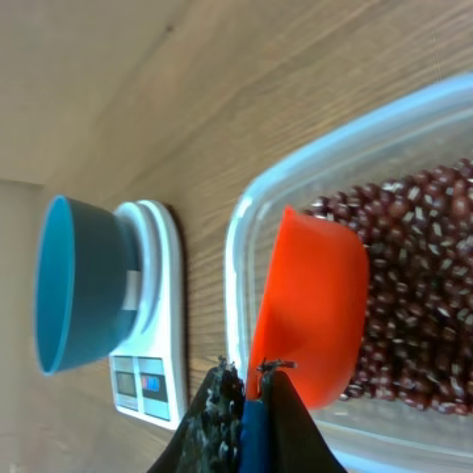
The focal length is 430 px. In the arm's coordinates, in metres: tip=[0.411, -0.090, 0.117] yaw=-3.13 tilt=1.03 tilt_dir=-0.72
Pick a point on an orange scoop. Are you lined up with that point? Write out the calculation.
Orange scoop: at (309, 327)
Spot straight below the gripper: (466, 361)
Gap right in the picture ≈ -0.009 m
Gap up in the picture ≈ 0.013 m
Picture right, in the arm's axes = (cos(yaw), sin(yaw)) = (cos(-3.13), sin(-3.13)) = (-1.000, -0.012)
Picture up, in the arm's axes = (-sin(yaw), cos(yaw)) = (0.012, -1.000)
Move = gap right × picture right + gap up × picture up = -0.009 × (-1.000, -0.012) + 0.013 × (0.012, -1.000) = (0.009, -0.013) m
Target = tip + move = (0.411, -0.090) + (0.009, -0.013) = (0.420, -0.103) m
Length of the move = √(0.009² + (-0.013)²) = 0.016 m
Lined up (within 0.02 m)? 0.016 < 0.02, so yes
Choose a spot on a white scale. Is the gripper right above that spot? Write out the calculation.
White scale: at (149, 356)
Spot straight below the gripper: (466, 361)
Gap right in the picture ≈ -0.314 m
Gap up in the picture ≈ -0.025 m
Picture right, in the arm's axes = (cos(yaw), sin(yaw)) = (cos(-3.13), sin(-3.13)) = (-1.000, -0.012)
Picture up, in the arm's axes = (-sin(yaw), cos(yaw)) = (0.012, -1.000)
Move = gap right × picture right + gap up × picture up = -0.314 × (-1.000, -0.012) + (-0.025) × (0.012, -1.000) = (0.314, 0.029) m
Target = tip + move = (0.411, -0.090) + (0.314, 0.029) = (0.725, -0.061) m
Length of the move = √(0.314² + 0.029²) = 0.315 m
Lined up (within 0.02 m)? 0.315 ≥ 0.02, so no
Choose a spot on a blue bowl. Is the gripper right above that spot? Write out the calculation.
Blue bowl: at (87, 260)
Spot straight below the gripper: (466, 361)
Gap right in the picture ≈ -0.278 m
Gap up in the picture ≈ 0.057 m
Picture right, in the arm's axes = (cos(yaw), sin(yaw)) = (cos(-3.13), sin(-3.13)) = (-1.000, -0.012)
Picture up, in the arm's axes = (-sin(yaw), cos(yaw)) = (0.012, -1.000)
Move = gap right × picture right + gap up × picture up = -0.278 × (-1.000, -0.012) + 0.057 × (0.012, -1.000) = (0.279, -0.054) m
Target = tip + move = (0.411, -0.090) + (0.279, -0.054) = (0.690, -0.144) m
Length of the move = √(0.279² + (-0.054)²) = 0.284 m
Lined up (within 0.02 m)? 0.284 ≥ 0.02, so no
